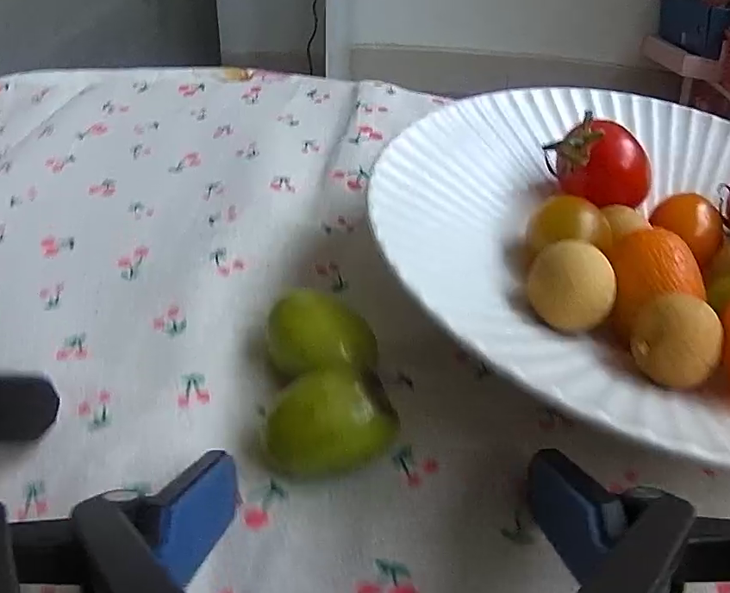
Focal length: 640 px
Question: which one is more distant pixel (663, 592) or pixel (589, 117)
Answer: Pixel (589, 117) sits farther back.

Question: which one is more distant pixel (495, 271) or pixel (202, 147)
Answer: Pixel (202, 147) sits farther back.

Question: which one is more distant pixel (65, 42) or pixel (414, 236)
Answer: Pixel (65, 42) sits farther back.

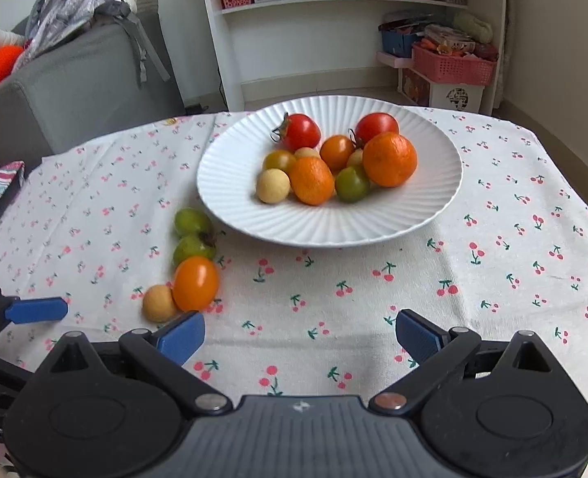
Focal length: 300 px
Question: which one is more distant pixel (333, 54) or pixel (337, 5)
Answer: Pixel (333, 54) sits farther back.

Question: which one is more distant pixel (192, 179) or pixel (328, 59)
Answer: Pixel (328, 59) sits farther back.

Question: which one is more distant pixel (93, 278) or pixel (409, 32)
Answer: Pixel (409, 32) sits farther back.

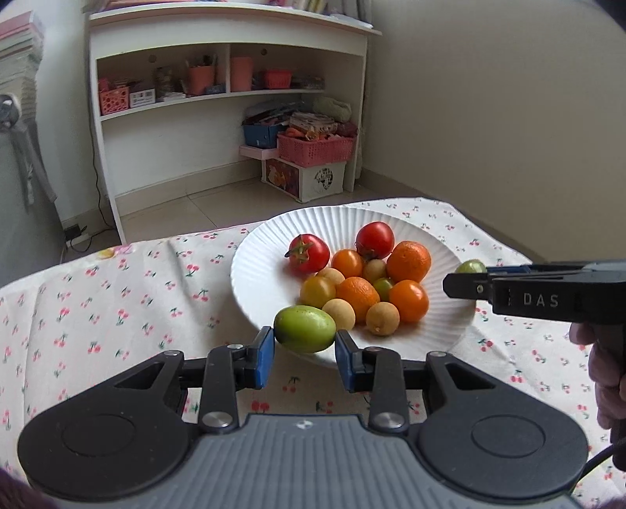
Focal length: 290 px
Question: which one is more distant pixel (408, 150) or pixel (207, 349)
Answer: Pixel (408, 150) sits farther back.

Question: which one is more distant pixel (329, 42) or pixel (391, 336)
Answer: Pixel (329, 42) sits farther back.

Question: which one is more distant pixel (353, 102) or pixel (157, 254)
Answer: Pixel (353, 102) sits farther back.

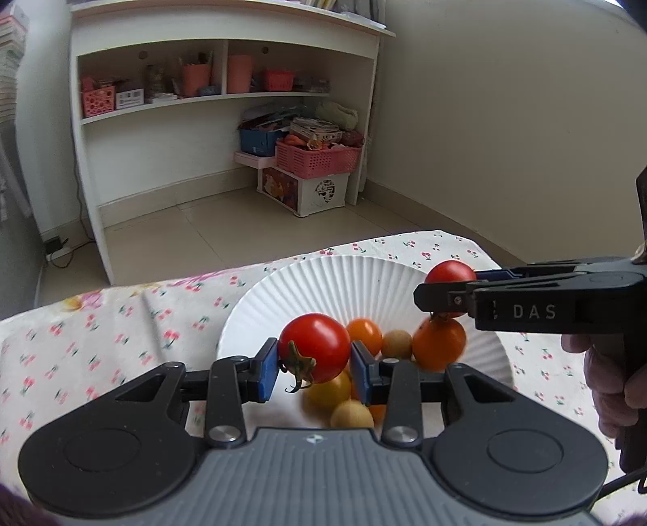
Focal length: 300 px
Question: which one is more distant pixel (393, 219) or pixel (242, 253)
Answer: Pixel (393, 219) sits farther back.

Question: which one is more distant pixel (313, 319) or pixel (100, 101)
Answer: Pixel (100, 101) sits farther back.

